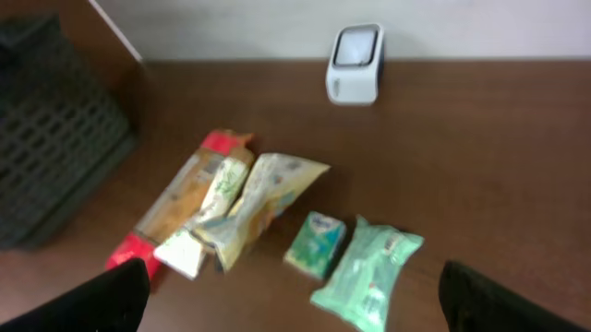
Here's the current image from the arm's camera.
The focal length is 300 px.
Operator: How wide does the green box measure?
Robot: 5.6 cm
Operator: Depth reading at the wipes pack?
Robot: 32.4 cm
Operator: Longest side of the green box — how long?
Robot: 7.9 cm
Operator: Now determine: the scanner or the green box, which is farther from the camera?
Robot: the scanner
